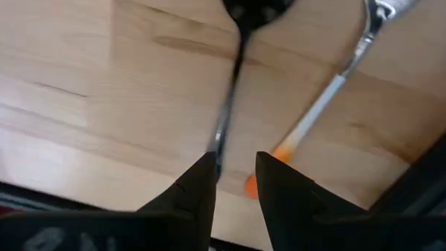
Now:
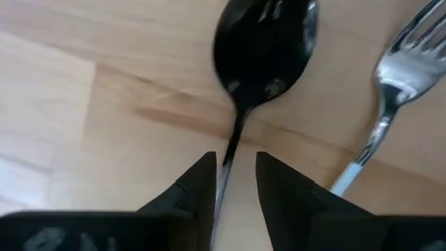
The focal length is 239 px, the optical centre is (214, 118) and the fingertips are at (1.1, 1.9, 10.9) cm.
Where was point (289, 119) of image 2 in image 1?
[286, 40]
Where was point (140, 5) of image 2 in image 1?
out of view
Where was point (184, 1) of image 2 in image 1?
out of view
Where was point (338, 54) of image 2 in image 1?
out of view
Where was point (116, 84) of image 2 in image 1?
[133, 15]
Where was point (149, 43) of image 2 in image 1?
out of view
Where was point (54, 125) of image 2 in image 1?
[84, 56]
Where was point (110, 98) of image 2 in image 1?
[129, 29]
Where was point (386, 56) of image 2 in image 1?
out of view
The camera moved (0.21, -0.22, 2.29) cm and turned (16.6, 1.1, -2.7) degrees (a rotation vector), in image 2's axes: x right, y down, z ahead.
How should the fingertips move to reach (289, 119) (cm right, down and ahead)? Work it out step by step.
Match in image 1: (286, 40)
Lens distortion: small
Without the rotation = (286, 40) rotated by (-16.6, -1.1, 2.7) degrees = (280, 115)
Disparity in x = 280 - 289 = -9 px, too small to triangulate
Depth ≈ 10.5 cm
Right of the camera = (x - centre x) · depth / focal length = (289 - 214) · 10.5 / 239 = 3.3 cm
Down from the camera = (y - centre y) · depth / focal length = (119 - 118) · 10.5 / 239 = 0.0 cm
From the fingertips = (right, down, depth) - fingertips = (3.3, 0.0, 10.5) - (1.1, 1.9, 10.9) = (2.2, -1.9, -0.4) cm
Between the fingers? no
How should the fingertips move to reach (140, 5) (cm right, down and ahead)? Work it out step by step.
Match in image 1: out of view, so can't triangulate
Depth ≈ 9.6 cm
Right of the camera = (x - centre x) · depth / focal length = (140 - 214) · 9.6 / 239 = -3.0 cm
Down from the camera = (y - centre y) · depth / focal length = (5 - 118) · 9.6 / 239 = -4.5 cm
From the fingertips = (right, down, depth) - fingertips = (-3.0, -4.5, 9.6) - (1.1, 1.9, 10.9) = (-4.1, -6.4, -1.3) cm
Between the fingers? no
